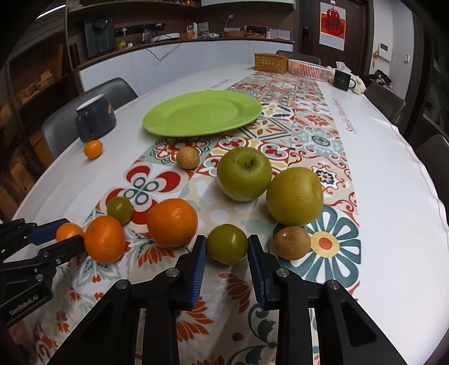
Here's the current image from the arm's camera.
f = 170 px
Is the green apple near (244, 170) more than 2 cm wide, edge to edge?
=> Yes
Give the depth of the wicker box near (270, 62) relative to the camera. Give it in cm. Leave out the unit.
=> 65.7
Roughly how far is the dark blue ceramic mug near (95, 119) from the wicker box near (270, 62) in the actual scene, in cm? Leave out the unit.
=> 79.8
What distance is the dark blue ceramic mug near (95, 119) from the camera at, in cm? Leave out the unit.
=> 25.8
